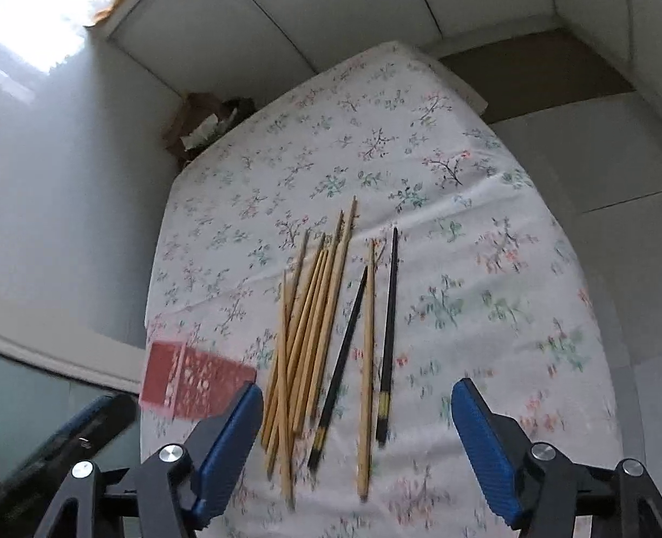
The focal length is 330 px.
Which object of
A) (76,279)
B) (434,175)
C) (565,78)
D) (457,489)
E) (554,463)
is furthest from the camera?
(565,78)

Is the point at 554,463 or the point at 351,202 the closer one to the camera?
the point at 554,463

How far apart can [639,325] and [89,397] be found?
0.898m

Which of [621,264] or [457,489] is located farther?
[621,264]

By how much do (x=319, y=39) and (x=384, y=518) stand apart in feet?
3.496

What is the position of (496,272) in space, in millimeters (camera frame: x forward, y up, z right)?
(247, -1, 133)

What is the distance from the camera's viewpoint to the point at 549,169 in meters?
0.565

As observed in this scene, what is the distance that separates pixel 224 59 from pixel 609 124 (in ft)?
3.451

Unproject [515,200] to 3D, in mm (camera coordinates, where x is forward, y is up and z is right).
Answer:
(263, 65, 162)

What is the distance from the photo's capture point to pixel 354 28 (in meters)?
0.781

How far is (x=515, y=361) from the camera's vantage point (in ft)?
0.691

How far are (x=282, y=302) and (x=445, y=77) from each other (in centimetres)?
52.8

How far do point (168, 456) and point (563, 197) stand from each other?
0.700 meters

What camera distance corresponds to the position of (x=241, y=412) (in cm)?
9.7

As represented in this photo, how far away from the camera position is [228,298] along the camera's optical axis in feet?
1.394

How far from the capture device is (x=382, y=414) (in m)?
0.249

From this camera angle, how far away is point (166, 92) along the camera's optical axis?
0.885 m

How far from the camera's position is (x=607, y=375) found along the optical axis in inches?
6.57

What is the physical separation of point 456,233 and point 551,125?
1.927ft

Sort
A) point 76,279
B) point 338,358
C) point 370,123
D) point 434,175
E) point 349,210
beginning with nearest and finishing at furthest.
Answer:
point 338,358
point 434,175
point 349,210
point 370,123
point 76,279

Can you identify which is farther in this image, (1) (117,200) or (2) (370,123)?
(1) (117,200)

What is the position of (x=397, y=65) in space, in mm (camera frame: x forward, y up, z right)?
(443, 320, 94)

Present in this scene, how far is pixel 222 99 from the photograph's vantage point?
97.5 cm
